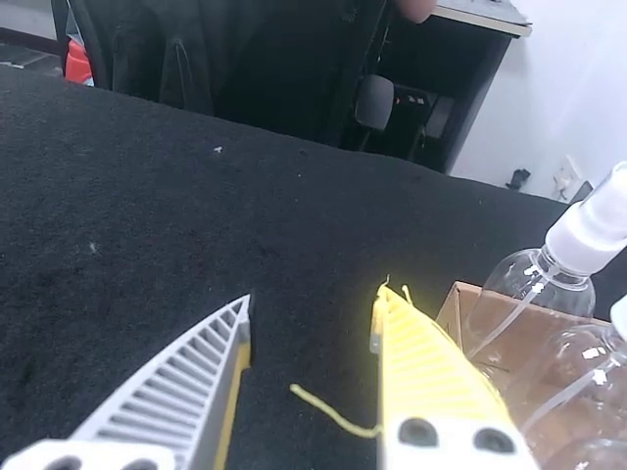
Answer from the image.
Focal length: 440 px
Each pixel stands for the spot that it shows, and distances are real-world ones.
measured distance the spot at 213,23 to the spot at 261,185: 31.0 cm
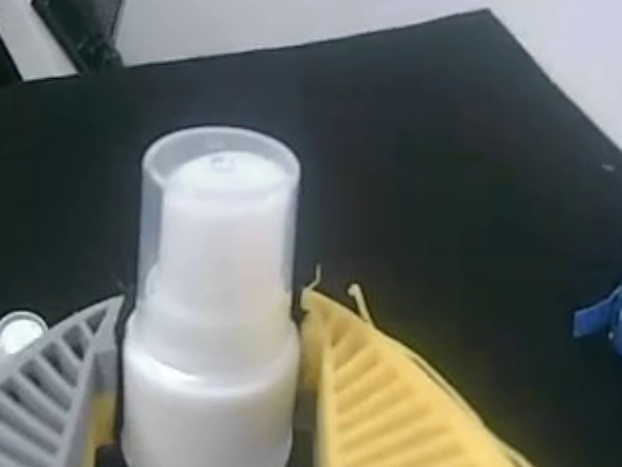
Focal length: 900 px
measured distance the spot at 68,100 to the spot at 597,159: 40.6 cm
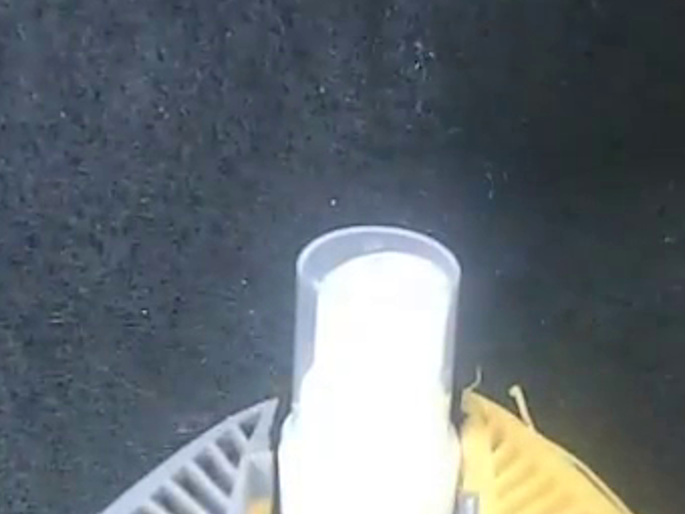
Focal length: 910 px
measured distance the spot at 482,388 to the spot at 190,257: 6.5 cm
